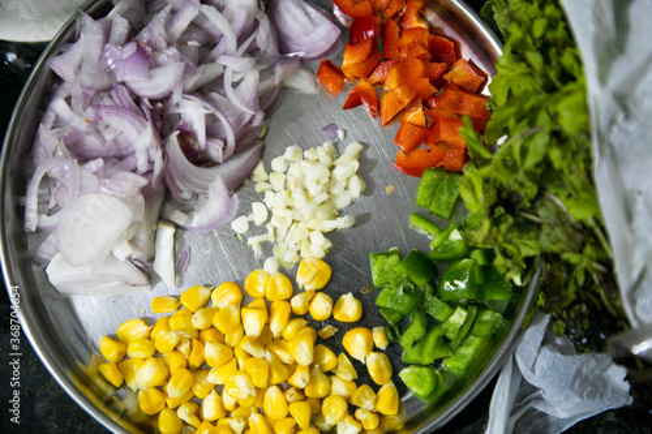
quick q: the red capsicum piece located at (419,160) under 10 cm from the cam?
No
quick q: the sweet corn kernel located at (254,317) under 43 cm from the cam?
Yes
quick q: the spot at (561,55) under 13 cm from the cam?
No
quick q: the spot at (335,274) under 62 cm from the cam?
Yes
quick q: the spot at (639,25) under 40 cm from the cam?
Yes
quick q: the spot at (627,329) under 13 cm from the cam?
No
